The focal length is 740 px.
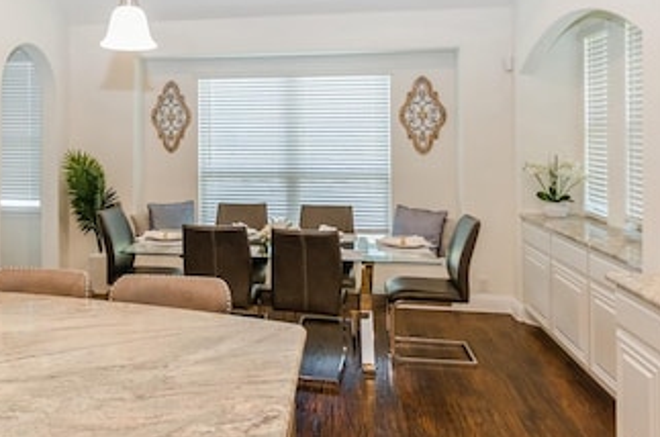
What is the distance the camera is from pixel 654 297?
307 cm

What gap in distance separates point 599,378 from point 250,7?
4535mm

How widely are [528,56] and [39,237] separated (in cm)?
478

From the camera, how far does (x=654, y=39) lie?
3.83 metres

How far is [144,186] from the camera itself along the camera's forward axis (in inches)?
308

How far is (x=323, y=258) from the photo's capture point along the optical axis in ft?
15.7

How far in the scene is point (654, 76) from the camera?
3812mm

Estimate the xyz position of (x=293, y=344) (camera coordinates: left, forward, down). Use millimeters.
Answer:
(109, 2154, 366)

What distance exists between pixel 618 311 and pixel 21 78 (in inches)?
240

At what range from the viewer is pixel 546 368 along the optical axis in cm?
538

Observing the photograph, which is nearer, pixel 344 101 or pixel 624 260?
pixel 624 260

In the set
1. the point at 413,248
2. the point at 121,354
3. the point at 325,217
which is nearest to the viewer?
the point at 121,354

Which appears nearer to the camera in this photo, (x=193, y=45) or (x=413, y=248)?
(x=413, y=248)

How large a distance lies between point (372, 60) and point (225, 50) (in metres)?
1.49

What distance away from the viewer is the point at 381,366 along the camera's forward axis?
532 cm

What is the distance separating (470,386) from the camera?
4.90 metres

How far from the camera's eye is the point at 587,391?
488 centimetres

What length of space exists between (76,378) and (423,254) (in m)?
3.66

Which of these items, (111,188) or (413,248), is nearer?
(413,248)

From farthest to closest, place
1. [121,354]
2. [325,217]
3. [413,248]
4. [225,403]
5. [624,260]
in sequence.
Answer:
1. [325,217]
2. [413,248]
3. [624,260]
4. [121,354]
5. [225,403]

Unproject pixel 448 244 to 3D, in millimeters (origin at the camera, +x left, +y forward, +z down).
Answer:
(-916, 6140, 214)

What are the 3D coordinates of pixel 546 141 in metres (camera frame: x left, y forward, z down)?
(-1.83, 6.88, -0.64)

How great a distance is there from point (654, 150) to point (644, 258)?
52 cm
